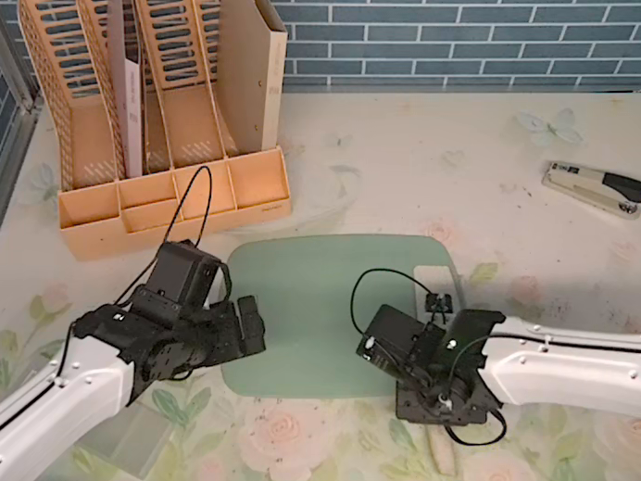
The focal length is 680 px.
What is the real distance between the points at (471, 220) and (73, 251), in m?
0.600
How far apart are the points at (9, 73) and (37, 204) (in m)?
0.269
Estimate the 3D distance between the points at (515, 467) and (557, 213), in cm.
40.0
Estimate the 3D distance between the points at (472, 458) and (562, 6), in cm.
71.5
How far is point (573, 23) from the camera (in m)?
1.169
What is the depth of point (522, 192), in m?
1.102
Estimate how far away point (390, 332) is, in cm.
69.0
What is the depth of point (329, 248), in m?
1.048
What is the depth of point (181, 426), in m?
0.857
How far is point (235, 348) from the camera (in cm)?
76.5
